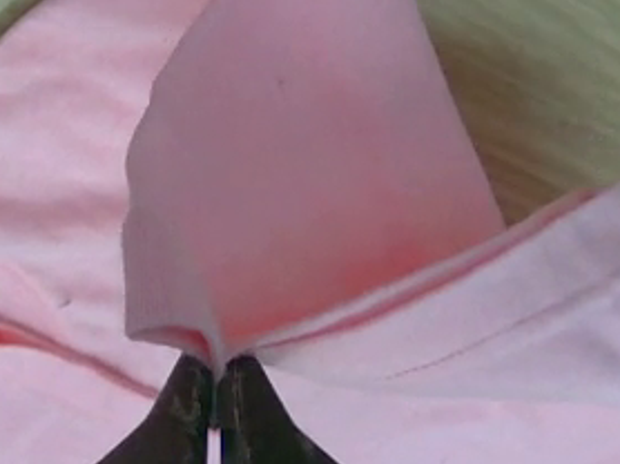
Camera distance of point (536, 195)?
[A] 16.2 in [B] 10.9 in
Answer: [B] 10.9 in
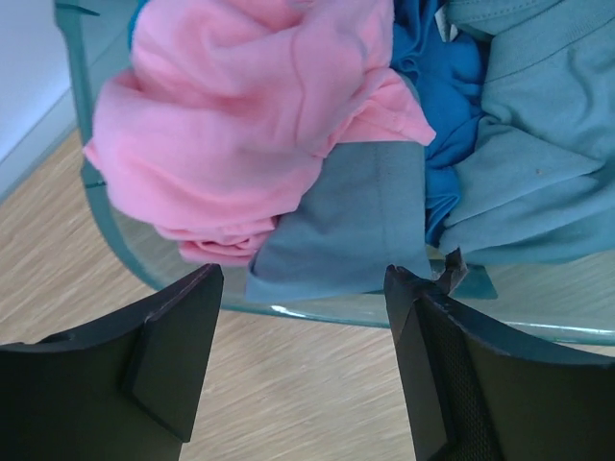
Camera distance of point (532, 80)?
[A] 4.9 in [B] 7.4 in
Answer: [B] 7.4 in
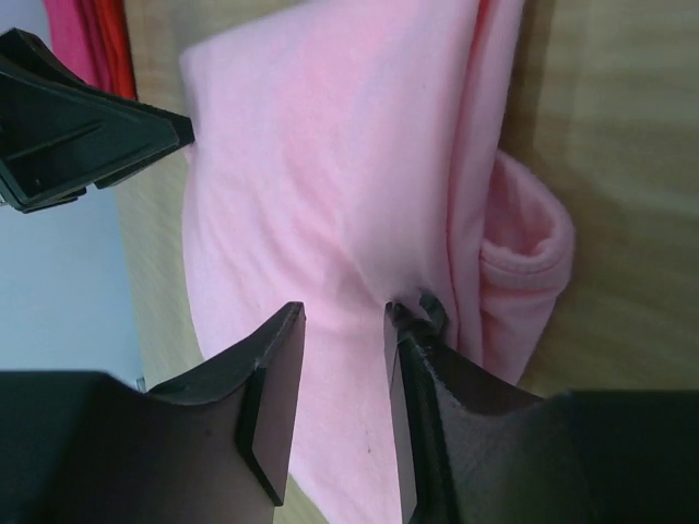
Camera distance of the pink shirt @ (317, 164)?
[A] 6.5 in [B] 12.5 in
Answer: [A] 6.5 in
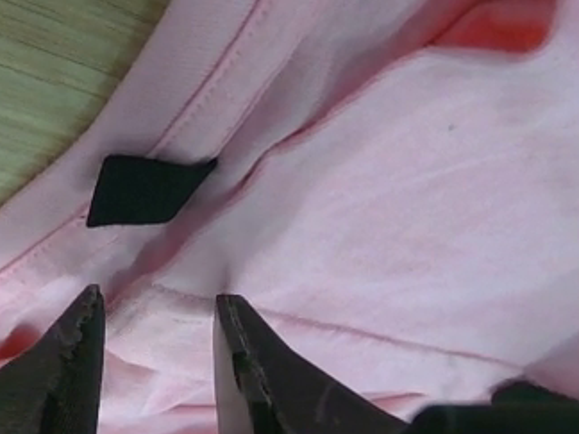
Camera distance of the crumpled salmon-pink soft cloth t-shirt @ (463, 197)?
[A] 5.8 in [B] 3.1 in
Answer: [A] 5.8 in
